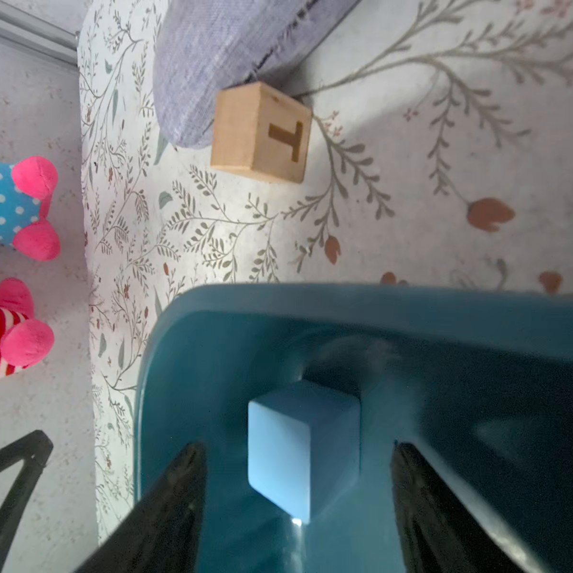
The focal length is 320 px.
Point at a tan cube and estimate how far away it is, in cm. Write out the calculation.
Position in the image: (262, 124)
Edges: (213, 125), (309, 137)
Apparent size = √((309 - 213)² + (137 - 125)²) = 97 px
Physical size ≈ 4.0 cm
Distance from the camera = focal length · physical size / apparent size = 320 · 4.0 / 97 = 13.2 cm
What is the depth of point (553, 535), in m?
0.083
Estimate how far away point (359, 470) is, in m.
0.123
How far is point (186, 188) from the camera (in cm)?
21.6
